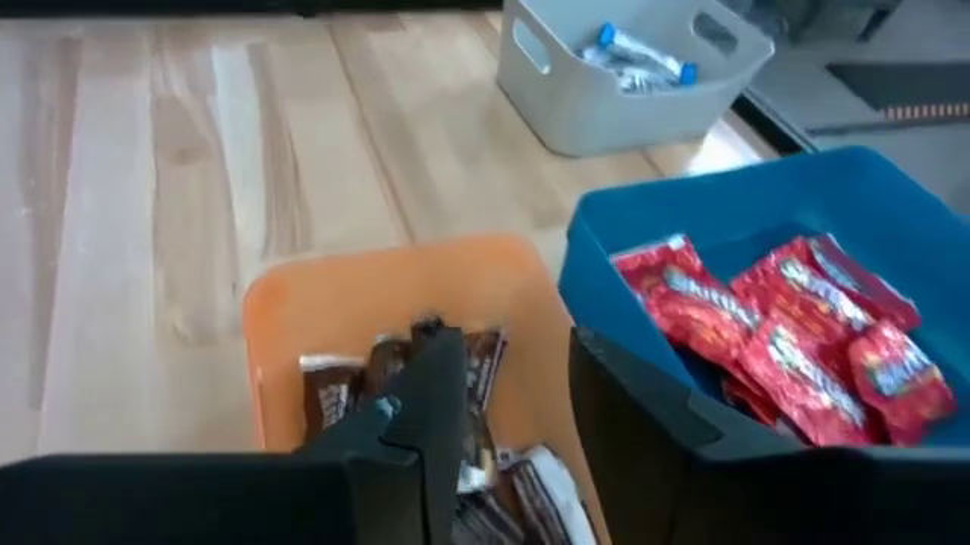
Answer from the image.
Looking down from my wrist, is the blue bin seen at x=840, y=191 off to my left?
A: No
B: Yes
A
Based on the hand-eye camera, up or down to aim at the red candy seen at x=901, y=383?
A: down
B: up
A
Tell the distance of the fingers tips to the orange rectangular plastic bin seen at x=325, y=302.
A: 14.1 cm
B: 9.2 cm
A
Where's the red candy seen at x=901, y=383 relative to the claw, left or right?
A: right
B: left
A
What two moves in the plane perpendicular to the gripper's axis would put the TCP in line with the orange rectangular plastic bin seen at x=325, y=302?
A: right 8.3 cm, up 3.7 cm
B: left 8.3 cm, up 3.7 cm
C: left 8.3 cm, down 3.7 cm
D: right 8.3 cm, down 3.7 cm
C
